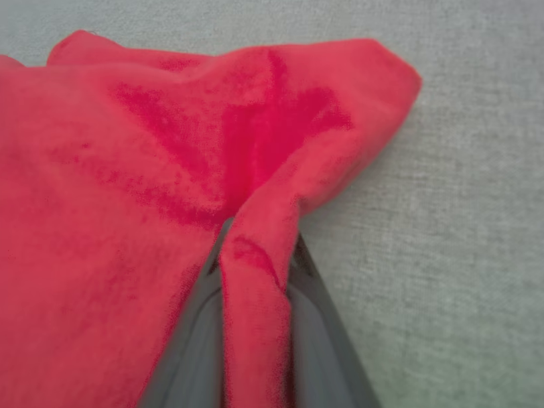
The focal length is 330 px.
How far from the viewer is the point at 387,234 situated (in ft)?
0.308

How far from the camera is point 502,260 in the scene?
0.276ft

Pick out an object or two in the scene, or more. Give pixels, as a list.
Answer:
- shared folded garment (3,206)

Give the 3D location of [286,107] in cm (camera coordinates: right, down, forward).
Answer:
(0.4, -3.1, 10.4)

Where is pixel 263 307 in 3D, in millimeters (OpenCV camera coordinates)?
(-2, 23, 74)

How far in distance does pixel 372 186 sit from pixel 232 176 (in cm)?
4.4

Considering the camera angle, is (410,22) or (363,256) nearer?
(363,256)

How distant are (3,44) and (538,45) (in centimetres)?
33.8

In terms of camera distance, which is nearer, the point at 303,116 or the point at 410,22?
the point at 303,116

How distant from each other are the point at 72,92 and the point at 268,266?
10.2cm

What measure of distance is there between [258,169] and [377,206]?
3.9 cm

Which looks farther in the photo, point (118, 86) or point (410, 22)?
point (410, 22)

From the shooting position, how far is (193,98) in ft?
0.363

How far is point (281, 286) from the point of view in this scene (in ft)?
0.251

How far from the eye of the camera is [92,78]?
4.80 inches

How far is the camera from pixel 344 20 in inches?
6.10

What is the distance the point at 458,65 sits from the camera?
12.3 centimetres

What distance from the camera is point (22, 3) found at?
0.305 metres
